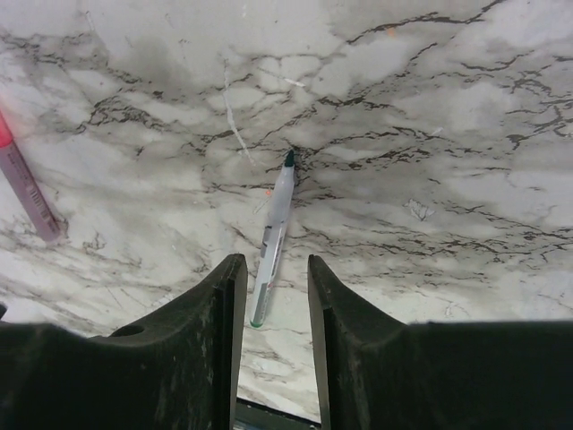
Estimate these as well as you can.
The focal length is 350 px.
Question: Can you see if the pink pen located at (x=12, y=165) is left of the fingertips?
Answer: yep

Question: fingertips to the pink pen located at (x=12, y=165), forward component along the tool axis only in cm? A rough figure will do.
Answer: 7 centimetres or so.

